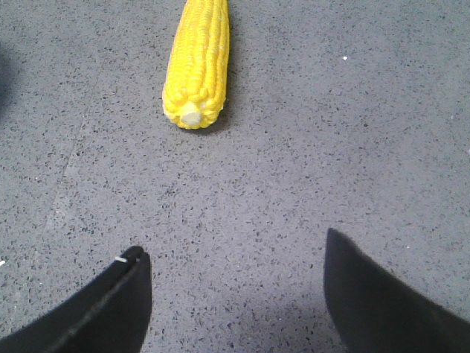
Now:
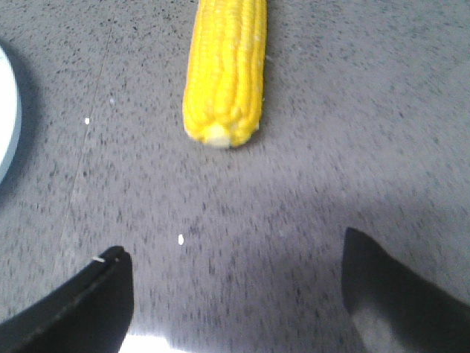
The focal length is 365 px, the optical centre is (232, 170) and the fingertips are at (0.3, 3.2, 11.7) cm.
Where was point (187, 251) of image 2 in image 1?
[163, 207]
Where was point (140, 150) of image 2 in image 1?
[126, 136]
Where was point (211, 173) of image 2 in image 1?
[185, 151]
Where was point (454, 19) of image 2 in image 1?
[376, 46]
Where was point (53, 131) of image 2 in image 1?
[53, 124]
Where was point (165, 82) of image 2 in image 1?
[149, 89]
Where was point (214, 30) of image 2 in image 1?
[188, 39]
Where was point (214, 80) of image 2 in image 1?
[187, 69]
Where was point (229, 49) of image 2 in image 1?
[199, 51]
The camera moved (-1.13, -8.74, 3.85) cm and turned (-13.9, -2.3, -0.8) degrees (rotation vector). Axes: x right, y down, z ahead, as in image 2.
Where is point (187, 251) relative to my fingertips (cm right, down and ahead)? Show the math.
In image 1: (163, 207)
Lens distortion: small
Without the rotation = (163, 207) rotated by (13.9, 2.3, 0.8) degrees = (178, 117)
Parallax in y = 117 − 251 = -134 px
Pixels from centre = 117 − 170 = -53 px
Depth = (focal length × move down − pixels from centre × move ahead) ÷ parallax = (365 × (-8.74) − (-53) × 3.85) ÷ (-134) = (-3190.1 − (-204.05)) ÷ (-134) = -2986.05 ÷ (-134) = 22.3 cm
Right of the camera = (x − centre x) × depth ÷ focal length = (187 − 232) × 22.3 ÷ 365 = -2.7 cm
Down from the camera = (y − centre y) × depth ÷ focal length = (251 − 170) × 22.3 ÷ 365 = 4.9 cm
From the fingertips = (right, down, depth) − fingertips = (-2.7, 4.9, 22.3) − (0.3, 3.2, 11.7) = (-3.0, 1.7, 10.6) cm
Between the fingers? no
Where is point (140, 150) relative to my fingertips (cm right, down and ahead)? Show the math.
In image 1: (126, 136)
Lens distortion: small
Without the rotation = (126, 136) rotated by (13.9, 2.3, 0.8) degrees = (138, 42)
Parallax in y = 42 − 150 = -108 px
Pixels from centre = 42 − 170 = -128 px
Depth = (focal length × move down − pixels from centre × move ahead) ÷ parallax = (365 × (-8.74) − (-128) × 3.85) ÷ (-108) = (-3190.1 − (-492.8)) ÷ (-108) = -2697.3 ÷ (-108) = 25.0 cm
Right of the camera = (x − centre x) × depth ÷ focal length = (140 − 232) × 25.0 ÷ 365 = -6.3 cm
Down from the camera = (y − centre y) × depth ÷ focal length = (150 − 170) × 25.0 ÷ 365 = -1.4 cm
From the fingertips = (right, down, depth) − fingertips = (-6.3, -1.4, 25.0) − (0.3, 3.2, 11.7) = (-6.6, -4.6, 13.3) cm
Between the fingers? no
